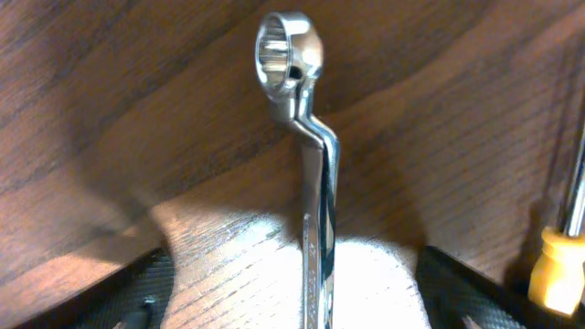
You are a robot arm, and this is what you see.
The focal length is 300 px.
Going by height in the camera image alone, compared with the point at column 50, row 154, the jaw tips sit lower.
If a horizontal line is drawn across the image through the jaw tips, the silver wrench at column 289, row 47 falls above it.
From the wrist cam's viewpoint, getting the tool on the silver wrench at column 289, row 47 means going up.
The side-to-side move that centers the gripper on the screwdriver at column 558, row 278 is 0.078m right.
